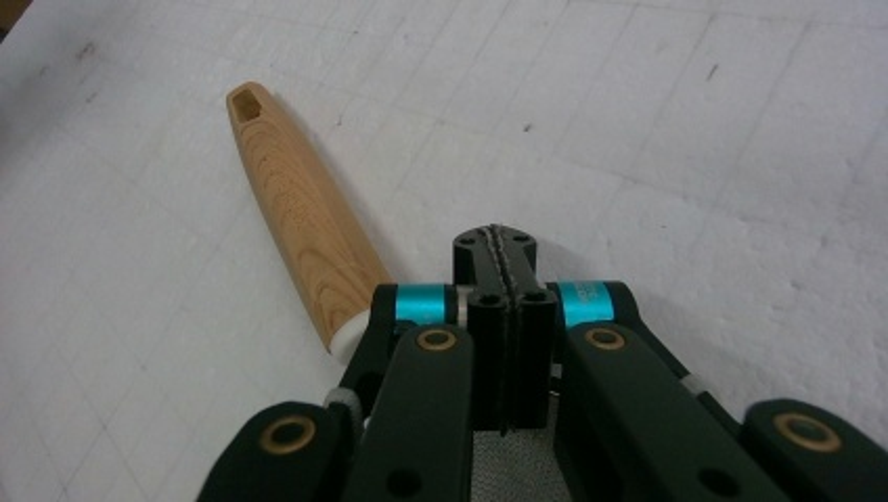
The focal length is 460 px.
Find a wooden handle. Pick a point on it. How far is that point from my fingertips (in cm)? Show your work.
Where the fingertips would meet: pixel (479, 277), depth ≈ 11.2 cm
Wooden handle: pixel (298, 220), depth ≈ 13.1 cm
Forward = object depth − fingertip depth = 13.1 − 11.2 = 1.9 cm
Right of the fingertips ≈ -5.1 cm
Down from the fingertips ≈ -1.5 cm
Straight-line distance = √(forward² + right² + down²) = √(1.9² + (-5.1)² + (-1.5)²) = 5.6 cm
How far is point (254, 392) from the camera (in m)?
0.132
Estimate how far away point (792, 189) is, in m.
0.090
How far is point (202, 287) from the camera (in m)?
0.159
